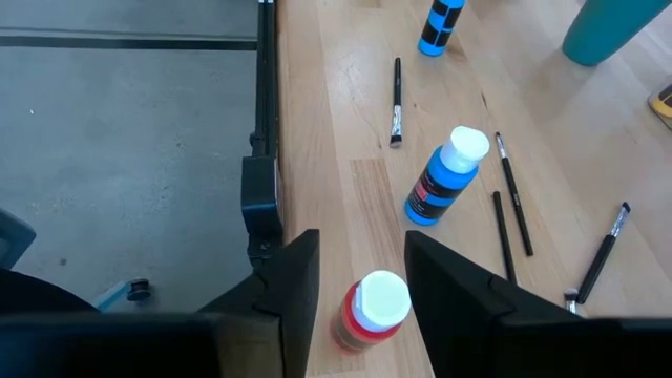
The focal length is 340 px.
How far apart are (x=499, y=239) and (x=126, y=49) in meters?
1.83

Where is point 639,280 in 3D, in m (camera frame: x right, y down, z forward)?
(0.266, 0.082, 0.296)

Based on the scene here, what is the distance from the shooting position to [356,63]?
16.12 inches

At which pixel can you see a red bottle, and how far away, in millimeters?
(373, 308), 162 millimeters

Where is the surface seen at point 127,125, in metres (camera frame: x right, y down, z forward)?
(-0.829, -0.246, 1.358)

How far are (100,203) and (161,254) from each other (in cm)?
30.4

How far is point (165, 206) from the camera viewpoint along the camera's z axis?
119.8cm

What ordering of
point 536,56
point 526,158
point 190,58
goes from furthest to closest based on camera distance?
point 190,58 > point 536,56 > point 526,158

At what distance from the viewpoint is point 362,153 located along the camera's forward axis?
33.9 cm

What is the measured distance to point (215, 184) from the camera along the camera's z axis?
1267mm

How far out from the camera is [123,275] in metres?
1.06

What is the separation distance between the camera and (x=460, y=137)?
228 millimetres

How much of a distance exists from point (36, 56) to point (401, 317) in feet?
6.60

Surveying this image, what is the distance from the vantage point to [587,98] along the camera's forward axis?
1.381 ft

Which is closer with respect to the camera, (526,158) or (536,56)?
(526,158)

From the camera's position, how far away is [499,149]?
1.179 feet

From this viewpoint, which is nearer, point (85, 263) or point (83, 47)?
point (85, 263)

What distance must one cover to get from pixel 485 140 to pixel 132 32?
1926 millimetres
